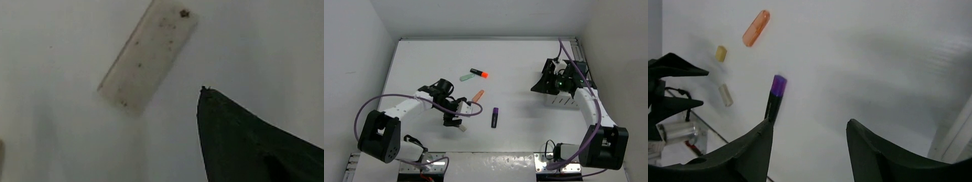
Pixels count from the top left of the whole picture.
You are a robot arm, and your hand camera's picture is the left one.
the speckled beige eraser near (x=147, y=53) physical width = 0.9 inches
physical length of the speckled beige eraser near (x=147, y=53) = 2.2 inches
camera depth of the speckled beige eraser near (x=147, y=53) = 7.8 inches
